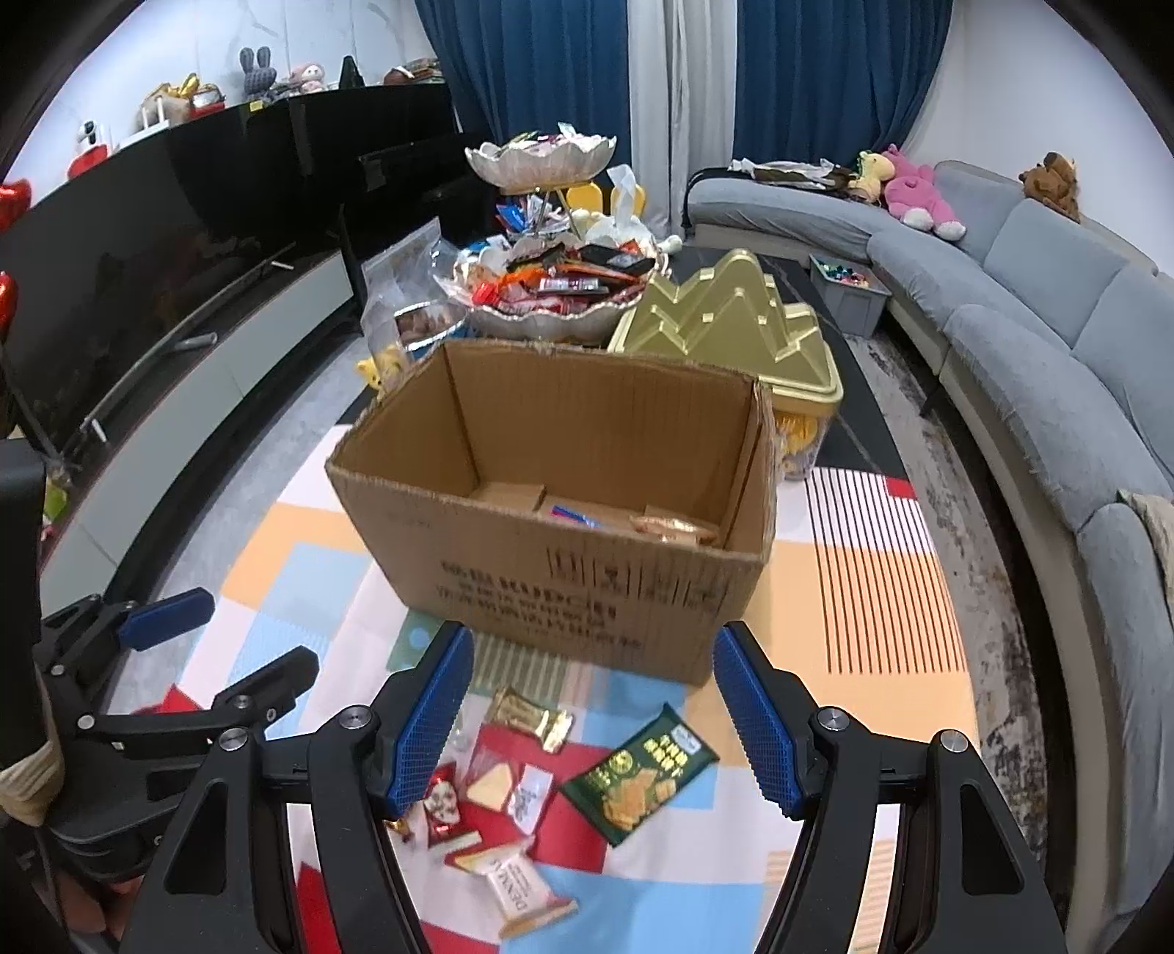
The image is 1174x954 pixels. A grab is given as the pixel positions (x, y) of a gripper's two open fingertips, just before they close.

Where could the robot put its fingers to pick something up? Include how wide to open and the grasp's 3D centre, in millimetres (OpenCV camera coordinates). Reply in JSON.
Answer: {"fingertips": [[607, 744], [677, 806]], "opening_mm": 62, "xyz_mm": [30, 169, 245]}

